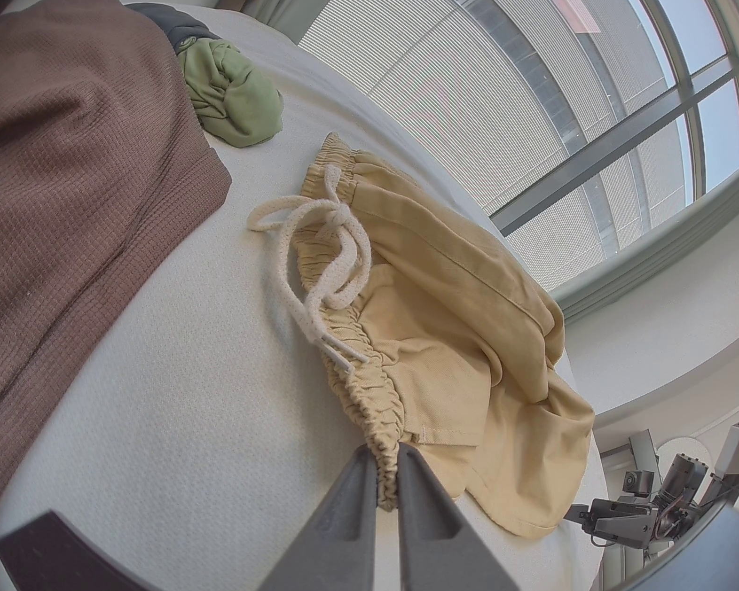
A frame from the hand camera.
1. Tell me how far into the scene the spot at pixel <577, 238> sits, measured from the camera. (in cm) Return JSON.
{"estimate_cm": 126.2}
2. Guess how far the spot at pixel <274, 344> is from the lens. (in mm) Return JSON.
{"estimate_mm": 104}
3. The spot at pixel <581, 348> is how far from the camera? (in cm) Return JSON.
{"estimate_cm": 144.9}
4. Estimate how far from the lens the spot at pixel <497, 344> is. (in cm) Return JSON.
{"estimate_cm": 15.9}
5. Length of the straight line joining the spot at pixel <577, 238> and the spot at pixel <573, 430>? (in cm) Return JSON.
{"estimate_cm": 166.2}
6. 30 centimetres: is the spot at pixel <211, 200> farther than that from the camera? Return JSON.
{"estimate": false}
